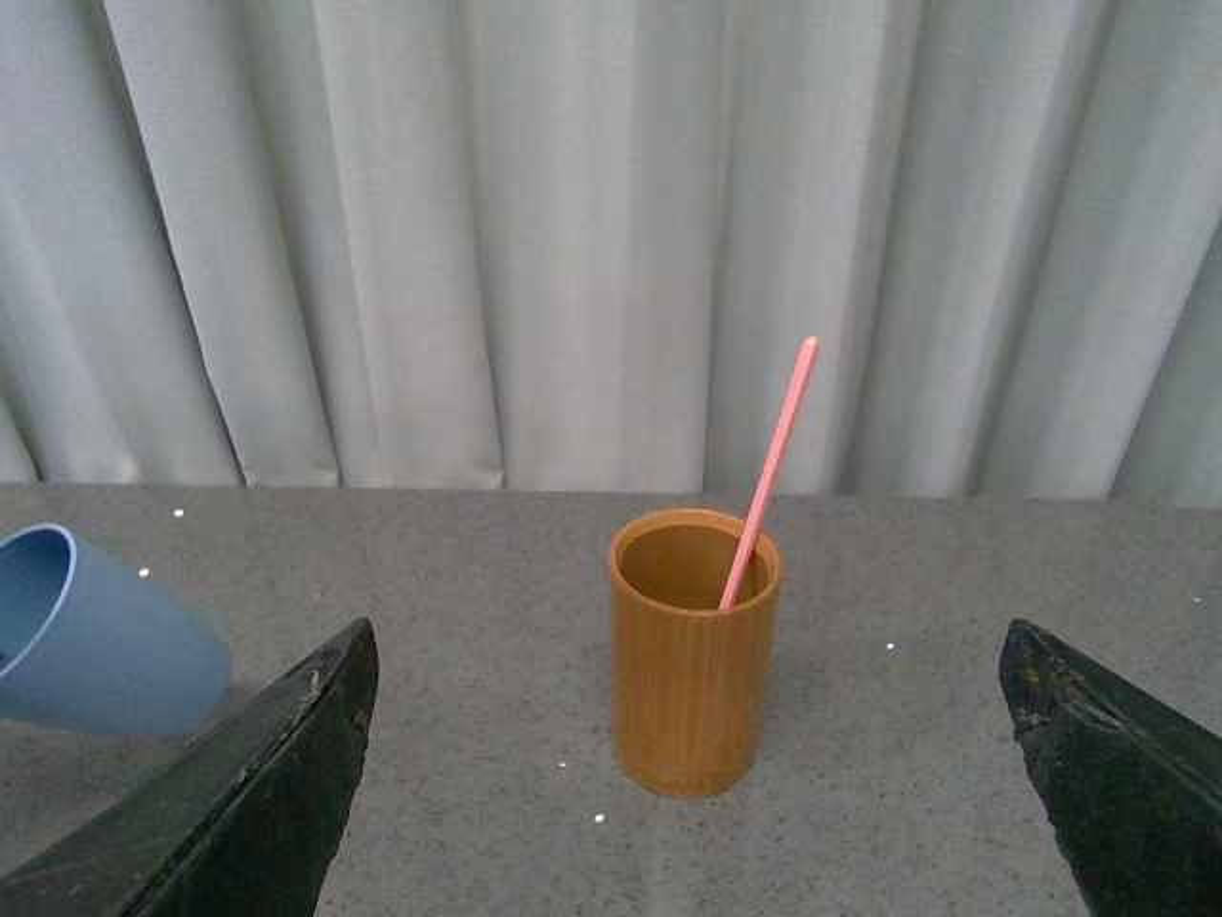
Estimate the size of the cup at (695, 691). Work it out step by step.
True size ≈ 14.9 cm
Edge pixels: (695, 509), (695, 797)
Apparent size = 797 - 509 = 288 px
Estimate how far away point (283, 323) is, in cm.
57.7
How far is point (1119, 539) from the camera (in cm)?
59.1
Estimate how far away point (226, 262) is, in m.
0.54
